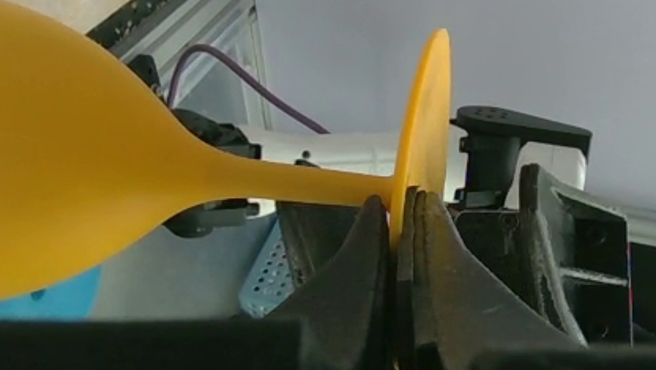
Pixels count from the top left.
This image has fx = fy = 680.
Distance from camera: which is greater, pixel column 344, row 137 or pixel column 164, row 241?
Pixel column 164, row 241.
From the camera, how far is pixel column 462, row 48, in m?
0.767 m.
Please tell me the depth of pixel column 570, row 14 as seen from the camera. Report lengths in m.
0.690 m.
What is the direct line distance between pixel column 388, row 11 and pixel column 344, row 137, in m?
0.266 m.
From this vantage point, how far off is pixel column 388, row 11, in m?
0.772 m.
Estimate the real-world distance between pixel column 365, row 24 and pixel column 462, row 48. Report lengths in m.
0.120 m.
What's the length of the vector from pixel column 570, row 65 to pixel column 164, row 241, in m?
0.481 m.
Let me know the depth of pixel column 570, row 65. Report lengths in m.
0.730 m.
